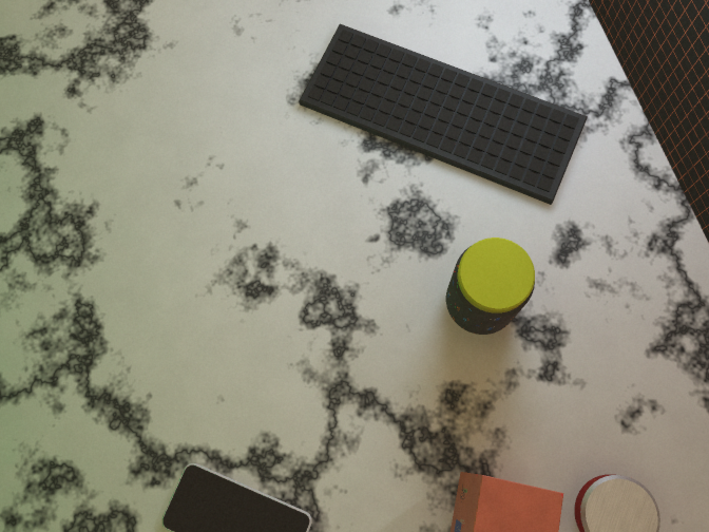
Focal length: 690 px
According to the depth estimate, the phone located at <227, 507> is thirty-one inches from the camera.
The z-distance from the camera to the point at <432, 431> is thirty-two inches.
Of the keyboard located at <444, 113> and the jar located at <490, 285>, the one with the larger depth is the keyboard.
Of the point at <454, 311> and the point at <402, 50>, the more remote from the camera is the point at <402, 50>.
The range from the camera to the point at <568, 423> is thirty-two inches.
